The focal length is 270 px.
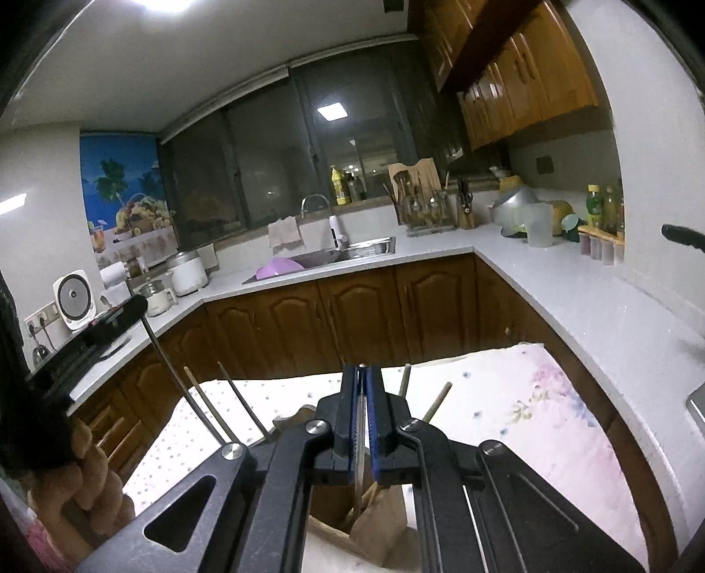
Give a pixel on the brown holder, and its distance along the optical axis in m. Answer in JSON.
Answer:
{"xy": [384, 525], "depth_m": 0.170}

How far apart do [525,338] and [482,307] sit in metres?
0.520

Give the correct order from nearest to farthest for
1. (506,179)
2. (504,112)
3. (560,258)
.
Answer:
(560,258)
(504,112)
(506,179)

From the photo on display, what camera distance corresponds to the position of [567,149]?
0.803m

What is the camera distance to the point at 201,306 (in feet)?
4.430

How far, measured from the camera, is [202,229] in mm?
1958

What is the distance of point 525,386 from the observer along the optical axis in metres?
0.363

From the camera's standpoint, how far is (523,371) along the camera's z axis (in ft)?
1.285

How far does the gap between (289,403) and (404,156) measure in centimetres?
165.2

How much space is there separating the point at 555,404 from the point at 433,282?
886 millimetres

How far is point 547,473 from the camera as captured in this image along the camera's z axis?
0.221 m

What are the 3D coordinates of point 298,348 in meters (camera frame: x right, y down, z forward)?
(-0.310, 0.244, 1.392)

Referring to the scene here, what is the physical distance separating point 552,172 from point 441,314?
0.963 meters

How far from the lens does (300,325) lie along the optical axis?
4.361ft

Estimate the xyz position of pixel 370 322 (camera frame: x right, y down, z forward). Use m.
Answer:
(0.058, 0.094, 1.276)

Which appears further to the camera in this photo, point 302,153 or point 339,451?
point 302,153

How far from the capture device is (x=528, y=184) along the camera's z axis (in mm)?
1286
